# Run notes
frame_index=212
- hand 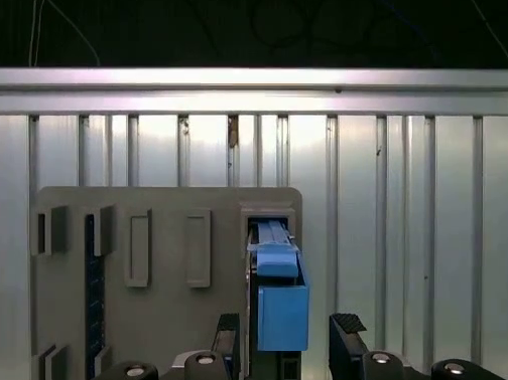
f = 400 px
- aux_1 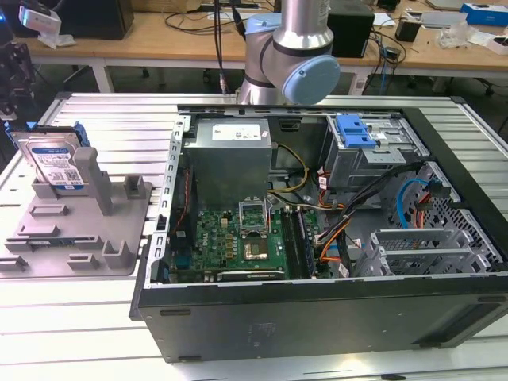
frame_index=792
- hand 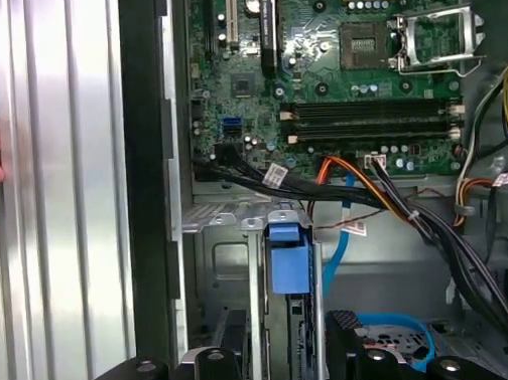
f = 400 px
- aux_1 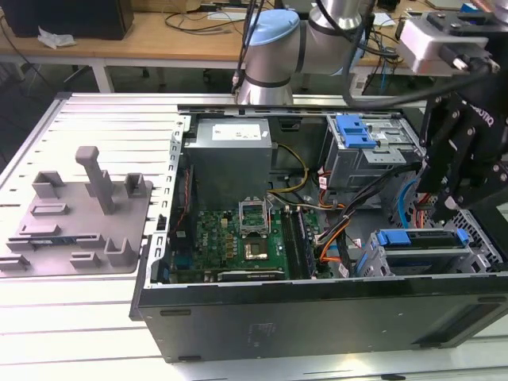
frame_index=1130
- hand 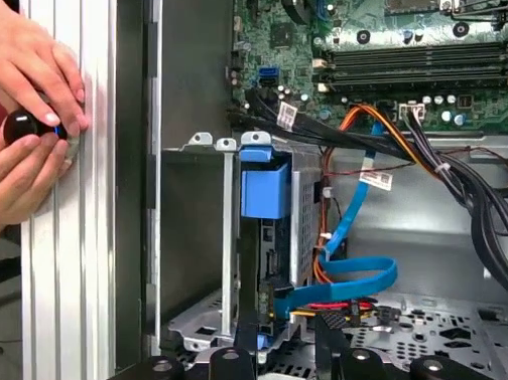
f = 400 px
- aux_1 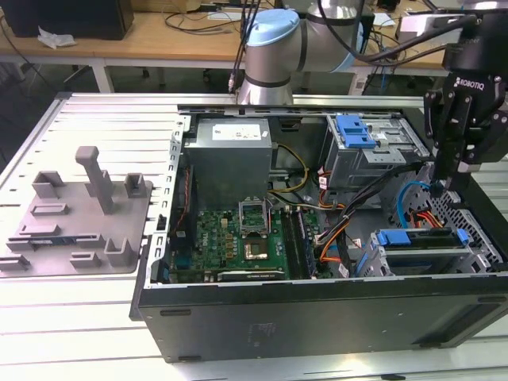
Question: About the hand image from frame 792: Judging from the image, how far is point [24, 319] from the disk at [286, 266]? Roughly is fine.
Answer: 32 cm.

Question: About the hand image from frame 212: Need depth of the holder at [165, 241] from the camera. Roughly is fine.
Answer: 31 cm.

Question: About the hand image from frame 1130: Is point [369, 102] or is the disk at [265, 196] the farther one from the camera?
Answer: Point [369, 102].

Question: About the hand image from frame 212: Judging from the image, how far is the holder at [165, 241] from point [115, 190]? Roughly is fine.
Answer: 6 cm.

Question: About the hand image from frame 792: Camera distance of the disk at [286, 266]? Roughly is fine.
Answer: 23 cm.

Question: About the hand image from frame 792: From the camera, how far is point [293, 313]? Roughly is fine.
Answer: 23 cm.

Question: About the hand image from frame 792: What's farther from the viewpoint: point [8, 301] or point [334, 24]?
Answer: Point [8, 301].

